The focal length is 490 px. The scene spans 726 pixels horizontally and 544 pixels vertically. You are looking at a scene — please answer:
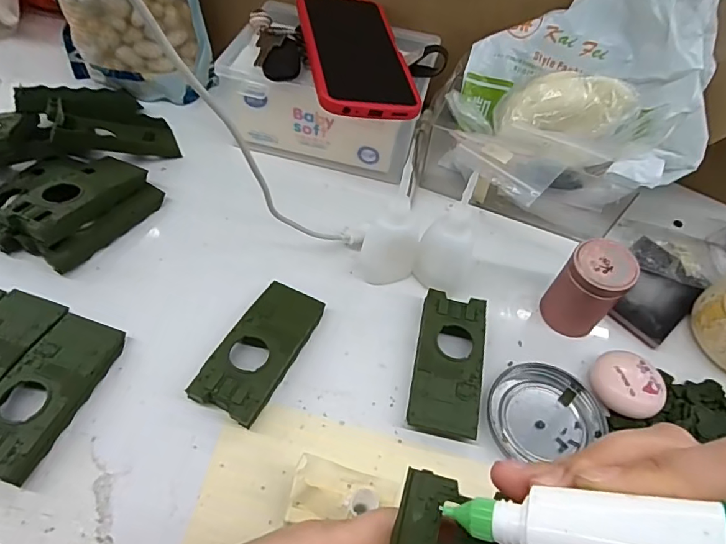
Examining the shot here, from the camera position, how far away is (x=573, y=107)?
372 millimetres

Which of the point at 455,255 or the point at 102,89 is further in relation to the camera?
the point at 102,89

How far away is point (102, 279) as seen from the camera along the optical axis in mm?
371

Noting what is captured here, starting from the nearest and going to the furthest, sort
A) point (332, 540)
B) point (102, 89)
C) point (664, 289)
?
point (332, 540)
point (664, 289)
point (102, 89)

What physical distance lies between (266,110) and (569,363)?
0.332m

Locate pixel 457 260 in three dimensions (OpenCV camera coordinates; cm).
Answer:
(7.2, -0.9, 37.0)

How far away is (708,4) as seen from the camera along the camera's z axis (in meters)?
0.421

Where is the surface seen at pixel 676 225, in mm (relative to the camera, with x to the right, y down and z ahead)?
(305, -45, 475)

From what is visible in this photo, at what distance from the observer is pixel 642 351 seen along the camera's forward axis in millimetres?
382

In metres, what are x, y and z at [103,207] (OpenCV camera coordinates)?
(-0.205, -0.051, 0.386)

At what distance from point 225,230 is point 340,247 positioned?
9.8 centimetres

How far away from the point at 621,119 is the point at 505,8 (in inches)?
6.50

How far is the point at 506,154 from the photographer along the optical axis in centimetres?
38.9

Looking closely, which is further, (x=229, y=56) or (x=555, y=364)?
(x=229, y=56)

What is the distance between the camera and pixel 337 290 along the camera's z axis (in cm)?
38.4

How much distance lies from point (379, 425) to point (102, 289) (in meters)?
0.226

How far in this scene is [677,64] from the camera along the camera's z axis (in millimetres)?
393

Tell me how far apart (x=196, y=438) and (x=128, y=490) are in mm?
45

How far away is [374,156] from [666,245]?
10.90 inches

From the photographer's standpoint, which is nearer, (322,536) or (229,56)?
(322,536)

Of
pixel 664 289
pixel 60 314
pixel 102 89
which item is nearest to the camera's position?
pixel 60 314

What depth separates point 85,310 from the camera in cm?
34.8

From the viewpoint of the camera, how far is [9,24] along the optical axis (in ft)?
1.849
